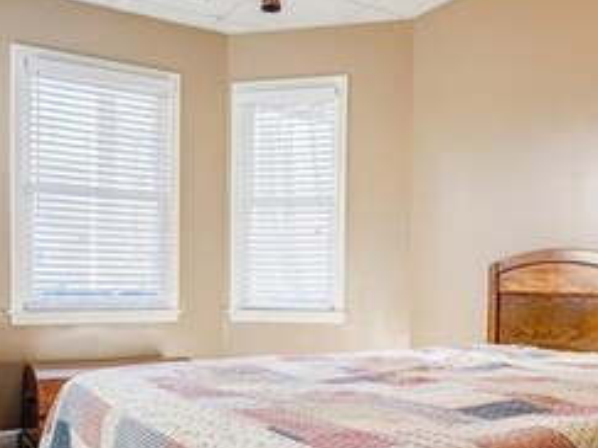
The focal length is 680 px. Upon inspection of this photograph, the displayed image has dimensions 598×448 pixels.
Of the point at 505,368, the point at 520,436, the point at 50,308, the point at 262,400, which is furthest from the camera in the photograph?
the point at 50,308

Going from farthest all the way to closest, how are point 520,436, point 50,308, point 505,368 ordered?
point 50,308
point 505,368
point 520,436

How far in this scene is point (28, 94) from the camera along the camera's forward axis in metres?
4.32

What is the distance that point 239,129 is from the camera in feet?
16.2

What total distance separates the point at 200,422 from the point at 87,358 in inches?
118

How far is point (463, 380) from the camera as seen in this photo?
7.49ft

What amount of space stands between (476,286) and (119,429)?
2.70m

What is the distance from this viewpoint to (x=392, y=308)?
457 centimetres

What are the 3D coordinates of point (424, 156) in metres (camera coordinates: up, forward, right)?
(0.41, 4.51, 0.81)

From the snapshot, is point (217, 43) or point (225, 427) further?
point (217, 43)

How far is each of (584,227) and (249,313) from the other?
2.33 m

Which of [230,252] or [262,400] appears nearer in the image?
[262,400]

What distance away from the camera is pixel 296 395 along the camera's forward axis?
6.43 feet

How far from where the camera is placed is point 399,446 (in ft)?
4.36

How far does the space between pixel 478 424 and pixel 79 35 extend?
151 inches

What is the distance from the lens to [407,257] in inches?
180

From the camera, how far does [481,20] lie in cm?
419

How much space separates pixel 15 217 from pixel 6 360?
0.88 meters

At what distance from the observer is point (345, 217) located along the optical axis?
4714 millimetres

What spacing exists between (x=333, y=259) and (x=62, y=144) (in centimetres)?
192

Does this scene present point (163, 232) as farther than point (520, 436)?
Yes

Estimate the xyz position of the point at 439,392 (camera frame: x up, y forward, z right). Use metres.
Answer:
(-0.52, 2.04, 0.43)

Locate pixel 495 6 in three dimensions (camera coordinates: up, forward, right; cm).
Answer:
(122, 410, 113)
